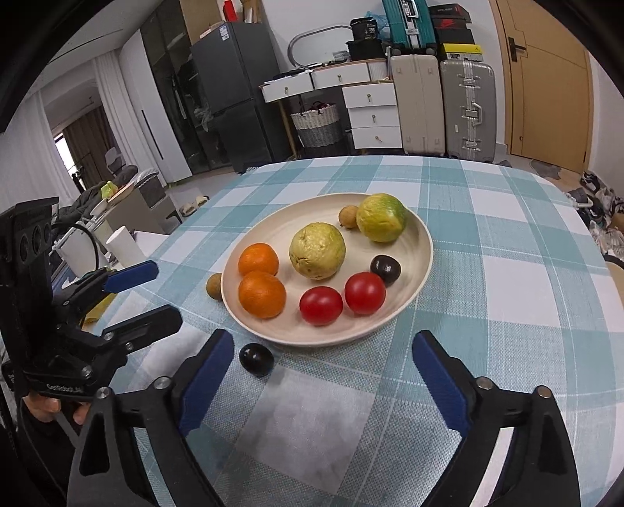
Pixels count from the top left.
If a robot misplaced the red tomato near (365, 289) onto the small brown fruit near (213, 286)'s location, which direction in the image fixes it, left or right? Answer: right
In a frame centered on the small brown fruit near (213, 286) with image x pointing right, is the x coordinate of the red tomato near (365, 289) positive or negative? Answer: positive
